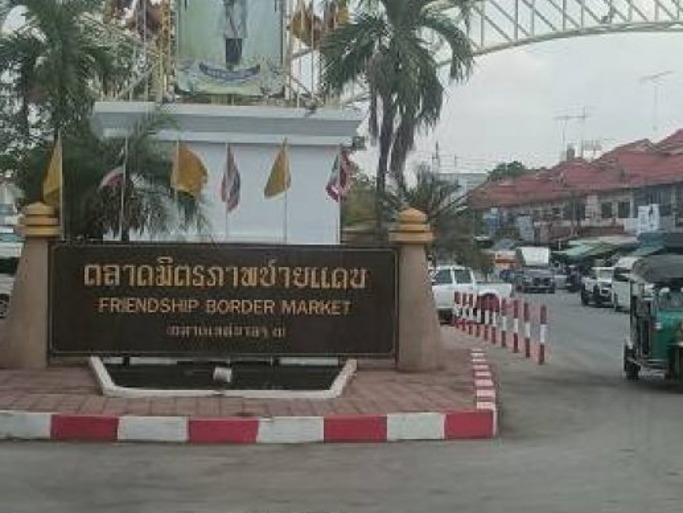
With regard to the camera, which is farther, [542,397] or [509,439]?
[542,397]

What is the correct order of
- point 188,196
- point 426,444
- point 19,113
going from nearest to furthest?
point 426,444, point 188,196, point 19,113

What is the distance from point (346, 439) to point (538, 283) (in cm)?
4860

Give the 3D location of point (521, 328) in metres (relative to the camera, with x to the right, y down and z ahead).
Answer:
(3.73, 1.50, 25.34)

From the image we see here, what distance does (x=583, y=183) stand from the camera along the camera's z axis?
257ft

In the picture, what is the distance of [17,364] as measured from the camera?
1482 cm

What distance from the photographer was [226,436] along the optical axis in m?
11.3

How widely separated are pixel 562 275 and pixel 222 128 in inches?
1725

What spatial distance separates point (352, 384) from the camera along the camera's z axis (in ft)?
47.3

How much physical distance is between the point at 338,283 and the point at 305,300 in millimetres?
470

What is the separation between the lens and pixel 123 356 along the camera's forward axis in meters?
14.2

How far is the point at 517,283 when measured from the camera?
61.1 m

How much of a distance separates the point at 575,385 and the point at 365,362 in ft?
9.97

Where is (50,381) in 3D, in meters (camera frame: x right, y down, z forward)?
(-3.32, 1.43, 13.85)

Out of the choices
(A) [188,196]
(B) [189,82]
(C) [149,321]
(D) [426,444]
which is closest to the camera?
(D) [426,444]

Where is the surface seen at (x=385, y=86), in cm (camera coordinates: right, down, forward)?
(106, -412, 2964)

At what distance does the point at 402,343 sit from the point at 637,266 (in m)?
4.36

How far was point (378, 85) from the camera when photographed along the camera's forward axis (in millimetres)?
29730

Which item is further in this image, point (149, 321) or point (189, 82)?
point (189, 82)

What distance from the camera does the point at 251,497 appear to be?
8.76 metres

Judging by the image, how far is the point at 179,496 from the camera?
869 centimetres

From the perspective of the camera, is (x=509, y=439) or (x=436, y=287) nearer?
(x=509, y=439)

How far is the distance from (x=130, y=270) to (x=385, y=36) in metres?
16.8
